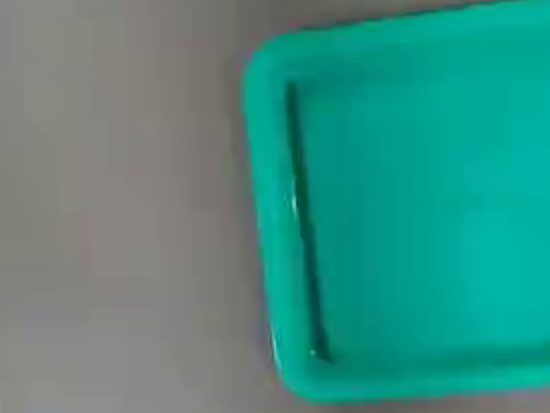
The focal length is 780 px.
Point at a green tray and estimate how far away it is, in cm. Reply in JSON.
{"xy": [502, 196], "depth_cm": 56.7}
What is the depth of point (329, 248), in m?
0.59
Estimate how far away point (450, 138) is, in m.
0.57
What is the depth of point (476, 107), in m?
0.56
